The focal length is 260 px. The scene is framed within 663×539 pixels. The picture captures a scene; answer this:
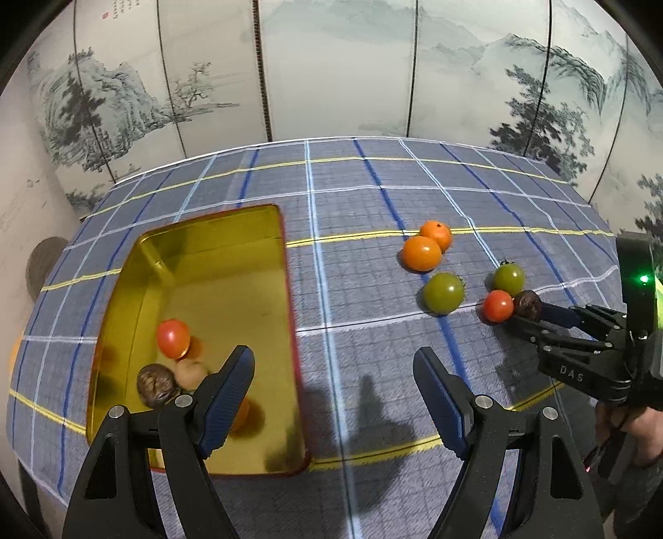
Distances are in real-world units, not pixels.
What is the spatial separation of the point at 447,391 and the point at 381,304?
15.0 centimetres

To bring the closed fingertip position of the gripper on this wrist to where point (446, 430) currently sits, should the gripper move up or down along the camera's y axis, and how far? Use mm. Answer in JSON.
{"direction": "down", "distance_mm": 17}

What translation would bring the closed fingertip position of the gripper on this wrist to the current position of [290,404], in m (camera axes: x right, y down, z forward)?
(-0.030, 0.057, 0.039)

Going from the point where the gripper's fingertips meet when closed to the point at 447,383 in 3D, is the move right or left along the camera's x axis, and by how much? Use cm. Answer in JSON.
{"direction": "right", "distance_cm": 4.3}

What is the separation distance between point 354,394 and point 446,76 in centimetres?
94.9

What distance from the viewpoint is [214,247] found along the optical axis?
0.27 meters

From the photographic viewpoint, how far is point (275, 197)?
1.127 ft

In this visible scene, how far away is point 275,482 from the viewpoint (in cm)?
13.1

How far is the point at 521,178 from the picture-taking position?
1.388 feet

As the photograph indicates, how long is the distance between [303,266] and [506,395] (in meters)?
0.23

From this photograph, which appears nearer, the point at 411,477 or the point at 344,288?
the point at 411,477

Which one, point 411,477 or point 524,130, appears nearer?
point 411,477

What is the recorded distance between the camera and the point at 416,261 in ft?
0.77

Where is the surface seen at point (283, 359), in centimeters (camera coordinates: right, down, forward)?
(-3.9, 6.3, 19.3)

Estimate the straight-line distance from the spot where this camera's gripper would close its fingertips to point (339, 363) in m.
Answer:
0.07

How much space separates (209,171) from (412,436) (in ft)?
1.69

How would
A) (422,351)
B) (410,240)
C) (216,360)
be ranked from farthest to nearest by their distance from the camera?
(410,240) > (216,360) > (422,351)

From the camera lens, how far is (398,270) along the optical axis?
0.25 meters

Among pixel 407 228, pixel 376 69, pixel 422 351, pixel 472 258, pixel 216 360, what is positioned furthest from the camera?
pixel 376 69

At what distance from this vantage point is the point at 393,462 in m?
0.14

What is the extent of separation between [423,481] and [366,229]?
0.849 feet

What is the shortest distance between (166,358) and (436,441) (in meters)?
0.23

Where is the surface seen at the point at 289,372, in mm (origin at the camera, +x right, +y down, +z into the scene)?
(-33, 71, 186)

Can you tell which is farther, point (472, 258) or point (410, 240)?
point (472, 258)

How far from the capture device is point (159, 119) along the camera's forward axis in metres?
0.76

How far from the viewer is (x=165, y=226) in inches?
9.25

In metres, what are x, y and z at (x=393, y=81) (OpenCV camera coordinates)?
(0.203, -0.657, 0.634)
